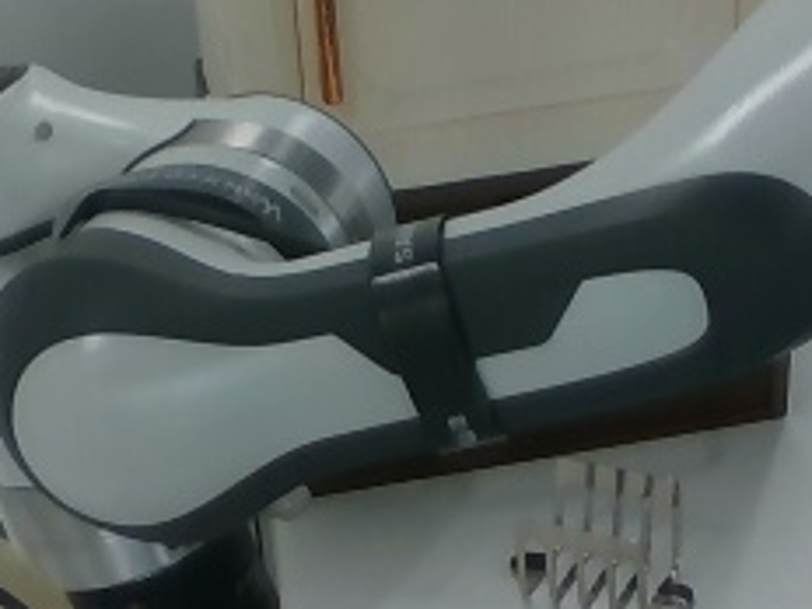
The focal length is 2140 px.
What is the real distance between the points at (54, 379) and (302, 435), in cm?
7.4
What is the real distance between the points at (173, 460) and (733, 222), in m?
0.174
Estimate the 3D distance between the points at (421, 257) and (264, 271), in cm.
5.1
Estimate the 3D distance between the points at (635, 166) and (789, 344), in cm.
6.6
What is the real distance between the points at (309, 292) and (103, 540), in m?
0.193
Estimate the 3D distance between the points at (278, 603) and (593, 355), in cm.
26.1
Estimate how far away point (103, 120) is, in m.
0.709
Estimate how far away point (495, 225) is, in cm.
59.3
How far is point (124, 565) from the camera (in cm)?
76.8
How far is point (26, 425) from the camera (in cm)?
63.1
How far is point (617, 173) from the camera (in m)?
0.586
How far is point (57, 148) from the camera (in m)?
0.710
